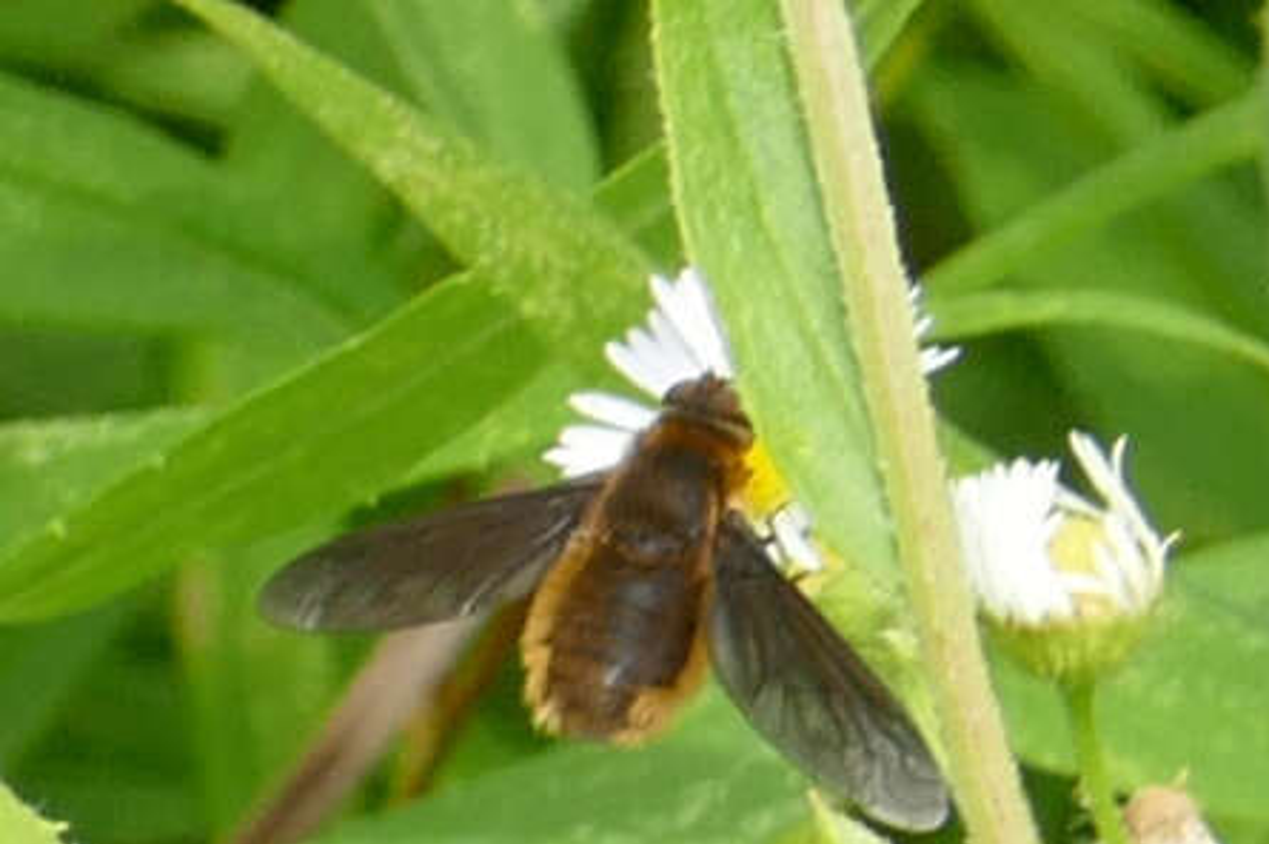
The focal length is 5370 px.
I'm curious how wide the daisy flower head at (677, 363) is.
0.5 inches

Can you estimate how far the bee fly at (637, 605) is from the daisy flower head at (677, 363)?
0.4 inches

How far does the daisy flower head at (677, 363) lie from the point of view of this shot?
7.5 inches

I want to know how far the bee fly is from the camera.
7.6 inches

